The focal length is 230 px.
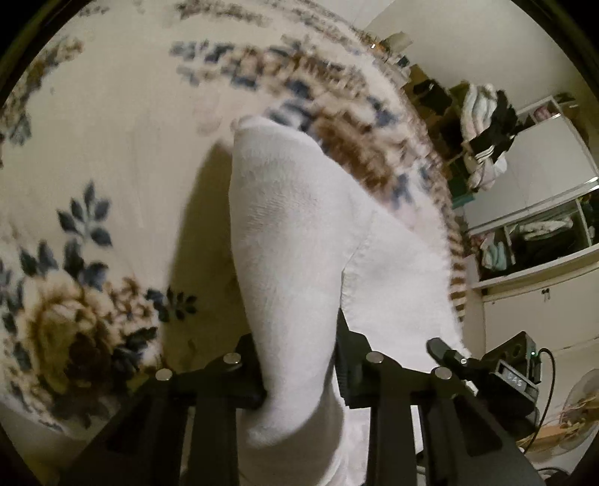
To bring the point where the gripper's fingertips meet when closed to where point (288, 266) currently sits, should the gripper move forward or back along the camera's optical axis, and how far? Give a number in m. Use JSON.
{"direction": "back", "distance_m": 0.036}

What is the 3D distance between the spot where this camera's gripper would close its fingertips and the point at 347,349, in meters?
0.044

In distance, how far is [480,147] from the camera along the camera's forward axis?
135.8 cm

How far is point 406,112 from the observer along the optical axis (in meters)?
0.489

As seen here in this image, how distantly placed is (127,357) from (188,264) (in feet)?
0.282

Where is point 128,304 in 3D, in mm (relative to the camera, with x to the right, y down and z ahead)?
(-119, 34, 123)

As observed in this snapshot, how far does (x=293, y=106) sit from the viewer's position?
9.86 inches

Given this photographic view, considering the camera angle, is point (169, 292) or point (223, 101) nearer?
point (169, 292)

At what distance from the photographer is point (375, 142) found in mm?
329

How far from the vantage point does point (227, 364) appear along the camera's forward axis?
8.0 centimetres

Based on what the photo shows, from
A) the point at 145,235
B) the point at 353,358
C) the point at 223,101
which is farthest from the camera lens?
the point at 223,101

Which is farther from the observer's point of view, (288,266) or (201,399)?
(288,266)

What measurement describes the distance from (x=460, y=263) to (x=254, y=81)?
1.820 ft

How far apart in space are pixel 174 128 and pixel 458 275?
1.892ft

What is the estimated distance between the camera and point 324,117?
275 mm

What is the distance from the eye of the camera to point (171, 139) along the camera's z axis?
158 millimetres

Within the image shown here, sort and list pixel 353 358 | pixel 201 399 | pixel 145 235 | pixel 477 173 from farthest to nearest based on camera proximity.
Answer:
pixel 477 173 > pixel 145 235 > pixel 353 358 > pixel 201 399

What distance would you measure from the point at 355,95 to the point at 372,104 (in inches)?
1.84

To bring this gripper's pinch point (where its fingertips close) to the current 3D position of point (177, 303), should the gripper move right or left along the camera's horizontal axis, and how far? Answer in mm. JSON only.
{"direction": "left", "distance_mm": 87}

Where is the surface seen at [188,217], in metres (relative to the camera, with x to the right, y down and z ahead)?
(-0.086, -0.029, 0.158)

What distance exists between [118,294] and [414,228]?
1.262ft

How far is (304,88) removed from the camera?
0.897 ft

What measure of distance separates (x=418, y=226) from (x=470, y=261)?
110.13 inches

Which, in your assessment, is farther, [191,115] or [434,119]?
[434,119]

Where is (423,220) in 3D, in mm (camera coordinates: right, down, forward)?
(216, -62, 364)

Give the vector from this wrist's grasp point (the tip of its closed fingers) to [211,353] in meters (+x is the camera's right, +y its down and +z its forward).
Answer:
(-0.066, 0.037, 0.019)

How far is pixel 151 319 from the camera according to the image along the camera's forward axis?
0.430 feet
